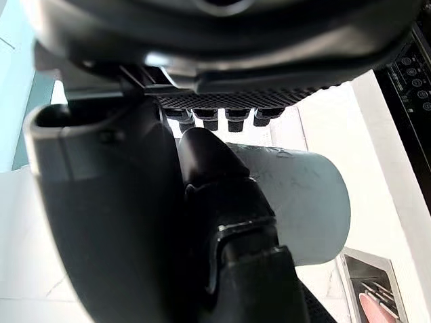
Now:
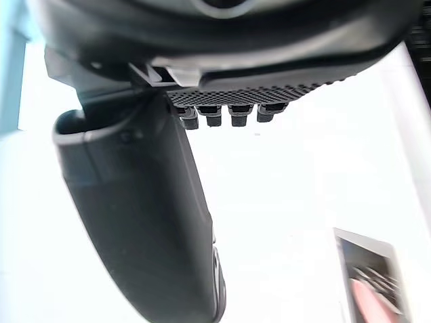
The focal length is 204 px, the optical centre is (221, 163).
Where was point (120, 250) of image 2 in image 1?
on the gripper
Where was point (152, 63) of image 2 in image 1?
on the gripper
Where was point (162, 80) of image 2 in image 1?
on the gripper
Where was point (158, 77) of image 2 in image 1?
on the gripper
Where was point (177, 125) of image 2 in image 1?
on the gripper
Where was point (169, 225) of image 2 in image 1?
on the gripper
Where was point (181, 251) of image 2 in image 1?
on the gripper
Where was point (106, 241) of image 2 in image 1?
on the gripper
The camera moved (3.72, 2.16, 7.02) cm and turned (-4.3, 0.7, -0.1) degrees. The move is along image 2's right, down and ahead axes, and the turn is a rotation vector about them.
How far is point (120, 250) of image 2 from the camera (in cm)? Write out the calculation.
In image 1: it moves with the camera, so can't triangulate
Depth by eye ≈ 5.7 cm
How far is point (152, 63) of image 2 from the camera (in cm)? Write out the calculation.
In image 1: it moves with the camera, so can't triangulate
Depth by eye ≈ 5.0 cm
